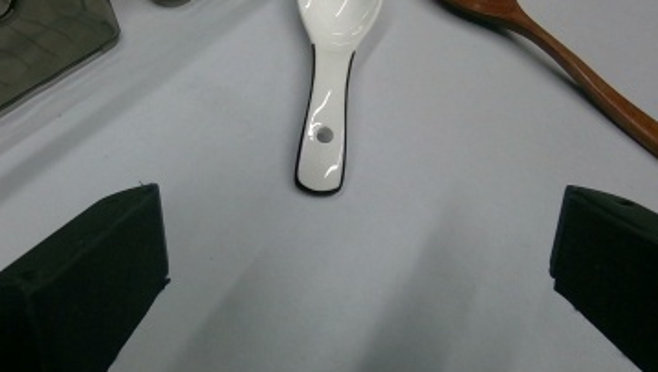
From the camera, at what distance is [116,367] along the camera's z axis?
10.5 centimetres

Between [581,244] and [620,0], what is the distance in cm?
25.1

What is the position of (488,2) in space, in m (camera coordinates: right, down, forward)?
(0.083, -0.096, 0.204)

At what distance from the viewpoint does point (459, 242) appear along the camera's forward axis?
5.49 inches

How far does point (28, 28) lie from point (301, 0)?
0.11m

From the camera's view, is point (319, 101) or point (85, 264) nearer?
point (85, 264)

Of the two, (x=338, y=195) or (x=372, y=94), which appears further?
(x=372, y=94)

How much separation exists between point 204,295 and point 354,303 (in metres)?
0.04

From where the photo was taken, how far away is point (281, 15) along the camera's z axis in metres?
0.20

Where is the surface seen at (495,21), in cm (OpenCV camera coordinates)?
(8.6, -8.5, 20.2)

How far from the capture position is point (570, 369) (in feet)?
0.40

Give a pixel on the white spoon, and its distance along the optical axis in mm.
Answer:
(332, 63), 162 mm

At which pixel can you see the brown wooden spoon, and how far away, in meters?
(565, 54), 0.189 meters

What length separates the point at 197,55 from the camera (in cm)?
17.2

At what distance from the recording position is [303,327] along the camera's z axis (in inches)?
4.62

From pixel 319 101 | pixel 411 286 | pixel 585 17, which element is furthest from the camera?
pixel 585 17

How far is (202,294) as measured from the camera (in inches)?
4.67

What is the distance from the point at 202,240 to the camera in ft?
0.42

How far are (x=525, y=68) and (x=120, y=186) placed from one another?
0.19 m
